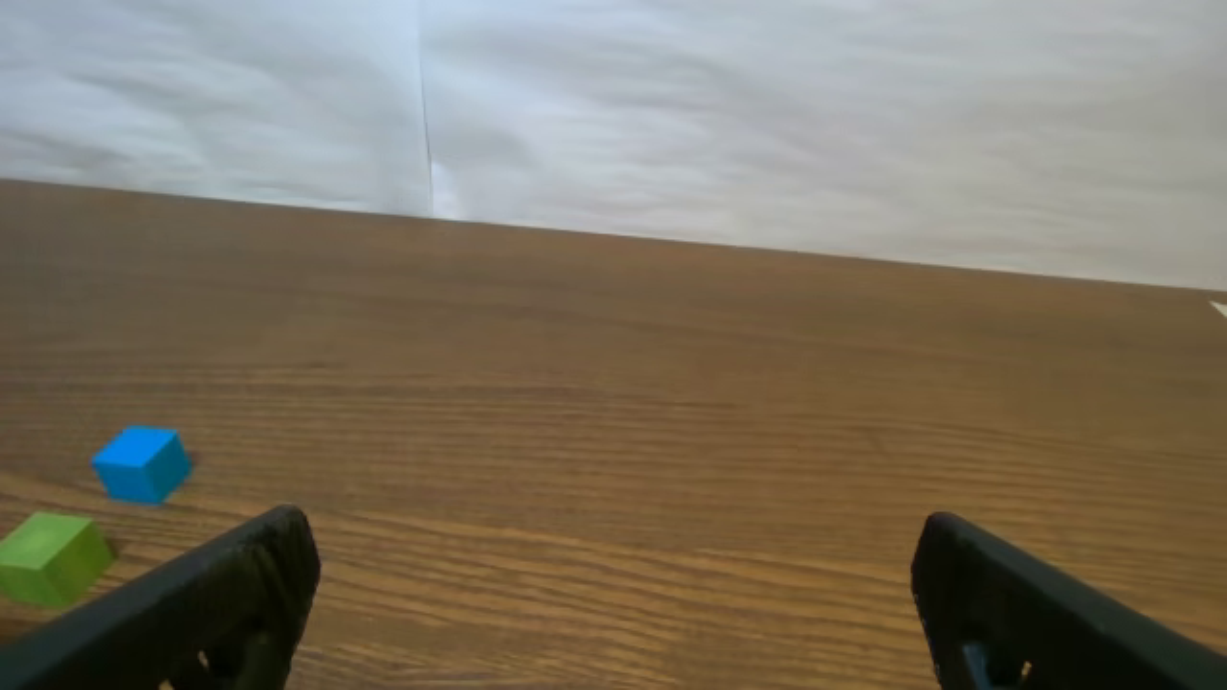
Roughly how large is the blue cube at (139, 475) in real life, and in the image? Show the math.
Actual size ≈ 3.8 cm
Opposite edges: (136, 503), (145, 426)
Apparent size = √((145 − 136)² + (503 − 426)²) = 78 px
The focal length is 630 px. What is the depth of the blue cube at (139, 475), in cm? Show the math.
Depth = focal length × actual size ÷ apparent size = 630 × 3.8 ÷ 78 = 30.7 cm
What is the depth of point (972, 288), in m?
0.583
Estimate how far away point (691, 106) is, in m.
0.557
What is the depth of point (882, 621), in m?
0.284
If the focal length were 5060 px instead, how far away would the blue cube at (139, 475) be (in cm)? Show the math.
Depth = focal length × actual size ÷ apparent size = 5060 × 3.8 ÷ 78 = 246.5 cm
